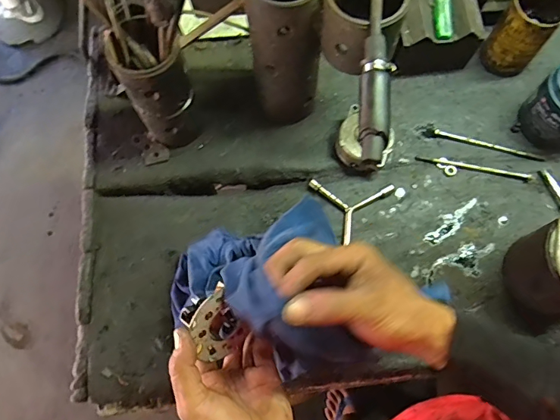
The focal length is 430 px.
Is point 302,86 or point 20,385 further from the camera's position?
point 20,385

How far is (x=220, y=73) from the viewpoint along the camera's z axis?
702 mm

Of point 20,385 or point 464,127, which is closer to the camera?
point 464,127

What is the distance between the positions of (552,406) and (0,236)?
1.714 metres

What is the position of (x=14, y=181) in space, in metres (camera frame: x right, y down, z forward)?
(-0.954, -0.101, 1.609)

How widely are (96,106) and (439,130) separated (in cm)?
52.3

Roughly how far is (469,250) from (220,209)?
36.0 centimetres

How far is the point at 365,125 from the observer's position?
0.382m

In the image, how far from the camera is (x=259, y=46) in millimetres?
513

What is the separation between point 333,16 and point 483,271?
39.3 centimetres

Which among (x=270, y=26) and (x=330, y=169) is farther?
(x=330, y=169)

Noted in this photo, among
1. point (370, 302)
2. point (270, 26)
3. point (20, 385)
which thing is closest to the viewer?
point (370, 302)

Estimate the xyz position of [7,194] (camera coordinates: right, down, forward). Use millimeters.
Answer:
(-966, -54, 1594)

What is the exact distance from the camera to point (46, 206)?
1.595 meters

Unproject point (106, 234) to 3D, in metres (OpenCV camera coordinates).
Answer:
(-0.240, 0.035, 0.613)

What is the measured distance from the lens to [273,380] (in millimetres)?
400

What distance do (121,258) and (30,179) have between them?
123.4 centimetres

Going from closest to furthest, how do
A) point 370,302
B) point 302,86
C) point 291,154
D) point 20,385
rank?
point 370,302 < point 302,86 < point 291,154 < point 20,385

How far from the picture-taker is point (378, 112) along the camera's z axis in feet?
1.260

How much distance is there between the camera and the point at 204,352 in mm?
400

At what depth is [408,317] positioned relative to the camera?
329 millimetres

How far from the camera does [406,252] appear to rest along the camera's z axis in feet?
1.969

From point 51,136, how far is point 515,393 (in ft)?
5.780
